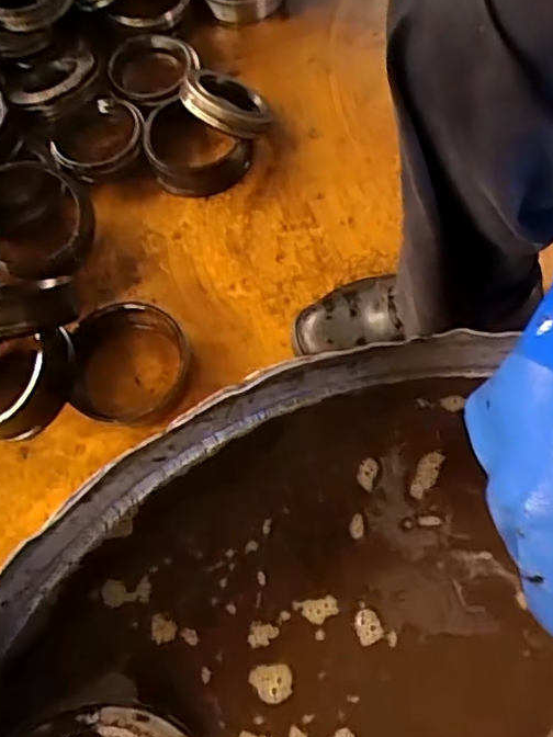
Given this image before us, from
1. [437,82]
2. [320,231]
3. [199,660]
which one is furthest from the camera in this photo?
[320,231]

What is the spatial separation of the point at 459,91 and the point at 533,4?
48 millimetres

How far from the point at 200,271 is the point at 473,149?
43.8 cm

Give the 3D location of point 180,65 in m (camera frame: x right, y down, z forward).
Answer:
(-0.116, -0.367, 0.791)

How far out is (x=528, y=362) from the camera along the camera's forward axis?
10.31 inches

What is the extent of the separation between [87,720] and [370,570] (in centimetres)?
15.2

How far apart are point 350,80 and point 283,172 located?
0.457 ft

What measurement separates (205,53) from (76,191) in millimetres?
241

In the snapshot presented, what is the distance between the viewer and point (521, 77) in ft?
0.966

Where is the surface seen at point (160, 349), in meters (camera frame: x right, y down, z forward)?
(-0.120, -0.021, 0.704)

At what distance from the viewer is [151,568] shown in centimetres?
36.3

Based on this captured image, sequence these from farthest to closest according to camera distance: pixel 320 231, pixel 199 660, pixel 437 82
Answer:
1. pixel 320 231
2. pixel 199 660
3. pixel 437 82

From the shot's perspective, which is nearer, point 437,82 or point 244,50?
point 437,82

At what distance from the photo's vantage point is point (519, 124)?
0.307 m

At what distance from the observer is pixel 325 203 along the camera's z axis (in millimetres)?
732

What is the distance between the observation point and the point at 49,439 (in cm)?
68.8

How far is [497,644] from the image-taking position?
1.106 feet

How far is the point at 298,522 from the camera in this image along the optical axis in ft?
1.190

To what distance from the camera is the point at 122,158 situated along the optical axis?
749mm

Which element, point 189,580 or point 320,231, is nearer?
point 189,580

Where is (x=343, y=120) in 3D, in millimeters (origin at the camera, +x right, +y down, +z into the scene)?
(77, -285, 748)

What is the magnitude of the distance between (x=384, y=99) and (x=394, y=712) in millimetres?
633

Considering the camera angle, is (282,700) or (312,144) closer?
(282,700)
